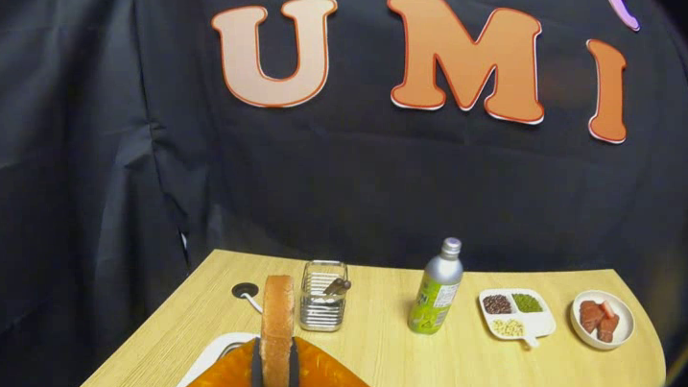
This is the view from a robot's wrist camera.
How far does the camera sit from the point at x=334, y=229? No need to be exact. 81cm
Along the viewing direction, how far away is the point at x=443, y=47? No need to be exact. 59cm
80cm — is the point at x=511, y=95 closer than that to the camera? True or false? true
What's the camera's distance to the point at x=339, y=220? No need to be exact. 80cm
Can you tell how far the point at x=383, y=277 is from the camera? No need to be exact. 67cm
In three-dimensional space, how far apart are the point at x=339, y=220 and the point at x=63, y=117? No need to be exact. 73cm
